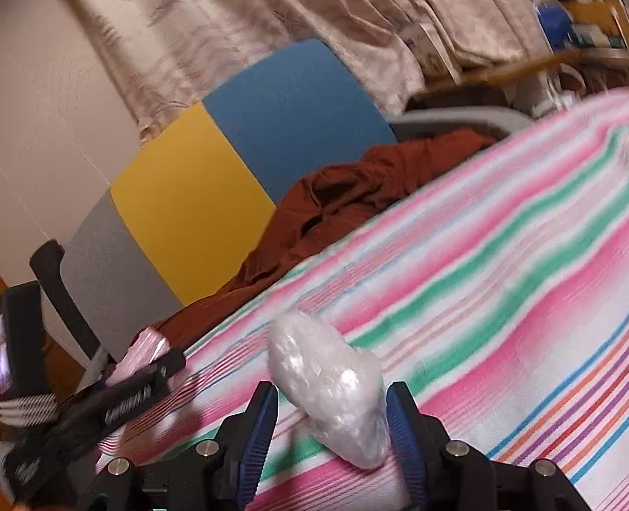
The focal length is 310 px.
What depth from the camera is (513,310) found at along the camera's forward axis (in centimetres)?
12.6

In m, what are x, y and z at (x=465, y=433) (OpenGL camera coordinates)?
(0.060, -0.068, -0.096)

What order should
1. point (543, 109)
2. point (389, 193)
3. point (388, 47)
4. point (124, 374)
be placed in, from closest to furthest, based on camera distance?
point (124, 374), point (389, 193), point (543, 109), point (388, 47)

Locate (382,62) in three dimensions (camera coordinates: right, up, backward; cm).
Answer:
(21.5, 66.6, -88.2)

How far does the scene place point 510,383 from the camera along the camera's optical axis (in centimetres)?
10.0

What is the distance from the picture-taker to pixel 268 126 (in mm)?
758

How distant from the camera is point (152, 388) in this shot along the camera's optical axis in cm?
15.3

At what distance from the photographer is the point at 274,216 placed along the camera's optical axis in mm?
464

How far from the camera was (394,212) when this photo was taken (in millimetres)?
281

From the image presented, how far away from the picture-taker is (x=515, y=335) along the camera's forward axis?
0.115m

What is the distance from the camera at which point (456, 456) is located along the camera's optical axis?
2.47 inches

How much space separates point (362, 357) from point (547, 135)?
31.6 centimetres

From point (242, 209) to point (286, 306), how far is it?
57.6 cm

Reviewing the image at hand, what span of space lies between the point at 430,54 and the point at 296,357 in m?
1.078

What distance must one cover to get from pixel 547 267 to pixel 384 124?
747 millimetres

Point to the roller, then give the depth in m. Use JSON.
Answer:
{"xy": [144, 353], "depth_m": 0.212}

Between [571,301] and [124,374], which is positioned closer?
[571,301]

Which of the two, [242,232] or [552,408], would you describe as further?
[242,232]
